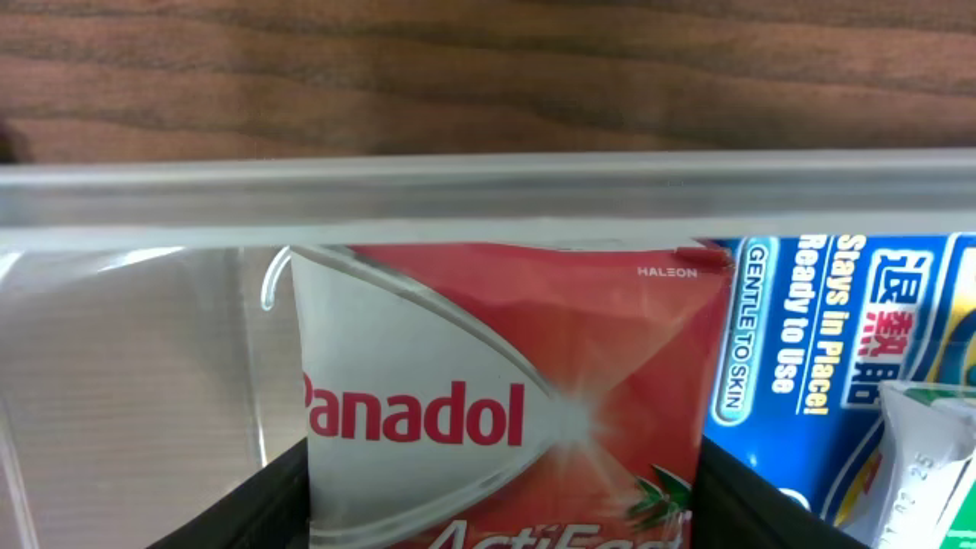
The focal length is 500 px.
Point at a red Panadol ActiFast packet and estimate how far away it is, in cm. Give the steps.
Pixel: (510, 360)
Edge pixels: (305, 396), (706, 396)
Apparent size = 706 − 305 = 401 px
True size ≈ 5.9 cm
Distance from the camera = focal length × true size / apparent size = 500 × 5.9 / 401 = 7.4 cm
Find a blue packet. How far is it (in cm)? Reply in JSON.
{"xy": [851, 311], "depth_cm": 10.2}
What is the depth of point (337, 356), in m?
0.070
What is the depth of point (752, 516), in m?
0.062
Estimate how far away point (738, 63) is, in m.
0.128
